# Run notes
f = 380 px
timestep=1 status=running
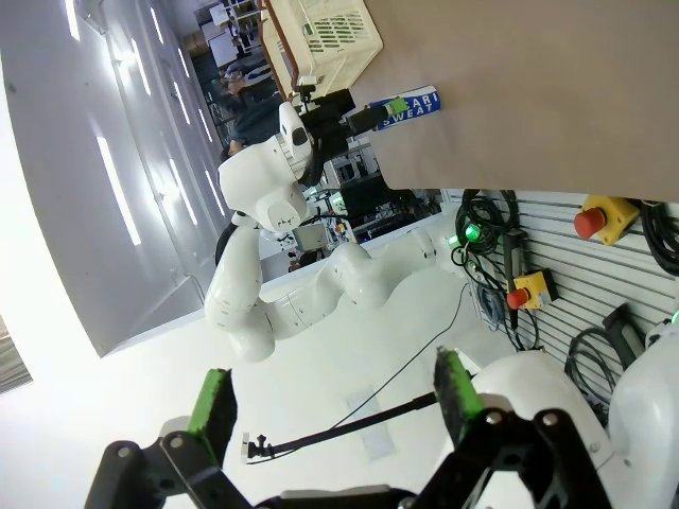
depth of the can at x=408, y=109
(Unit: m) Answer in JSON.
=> {"value_m": 0.62}
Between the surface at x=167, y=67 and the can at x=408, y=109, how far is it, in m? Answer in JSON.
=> {"value_m": 6.57}
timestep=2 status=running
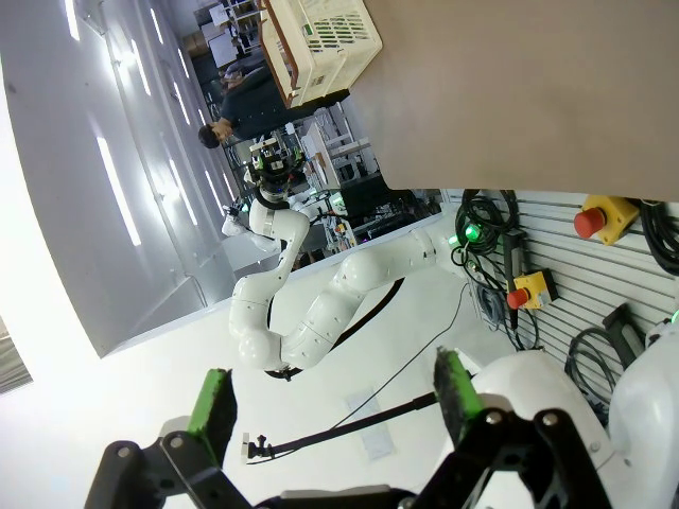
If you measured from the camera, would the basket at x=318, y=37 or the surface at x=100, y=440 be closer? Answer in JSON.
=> {"value": "basket at x=318, y=37"}
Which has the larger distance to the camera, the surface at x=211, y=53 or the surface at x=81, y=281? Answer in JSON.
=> {"value": "surface at x=211, y=53"}
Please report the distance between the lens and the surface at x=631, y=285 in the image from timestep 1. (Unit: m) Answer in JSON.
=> {"value_m": 0.50}
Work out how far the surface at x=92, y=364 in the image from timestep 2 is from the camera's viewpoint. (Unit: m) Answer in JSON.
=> {"value_m": 2.04}
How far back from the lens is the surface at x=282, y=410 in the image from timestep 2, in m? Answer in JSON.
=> {"value_m": 2.06}
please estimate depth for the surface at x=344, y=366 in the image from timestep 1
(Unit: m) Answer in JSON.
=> {"value_m": 2.05}
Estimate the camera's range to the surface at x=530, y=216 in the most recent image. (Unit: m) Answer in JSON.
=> {"value_m": 0.75}
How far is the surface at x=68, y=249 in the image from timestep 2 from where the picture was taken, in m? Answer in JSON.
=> {"value_m": 2.11}
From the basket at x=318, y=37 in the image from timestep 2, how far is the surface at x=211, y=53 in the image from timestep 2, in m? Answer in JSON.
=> {"value_m": 7.32}
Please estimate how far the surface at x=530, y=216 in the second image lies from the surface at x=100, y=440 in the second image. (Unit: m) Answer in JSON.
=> {"value_m": 2.93}
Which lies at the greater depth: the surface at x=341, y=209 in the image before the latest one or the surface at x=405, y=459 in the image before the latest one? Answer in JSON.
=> {"value": "surface at x=341, y=209 in the image before the latest one"}
